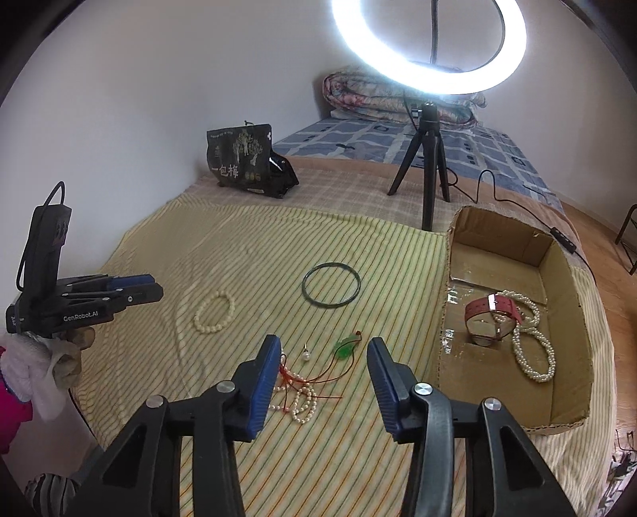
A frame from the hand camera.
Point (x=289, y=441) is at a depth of 17.8 cm.
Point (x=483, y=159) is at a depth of 61.2 cm.
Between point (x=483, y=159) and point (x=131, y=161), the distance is 100.9 cm.
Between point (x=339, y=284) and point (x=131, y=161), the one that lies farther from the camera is point (x=131, y=161).
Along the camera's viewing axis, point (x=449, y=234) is 24.2 cm out.
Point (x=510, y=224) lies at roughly 25.6 cm from the camera.
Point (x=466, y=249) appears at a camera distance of 30.1 cm.
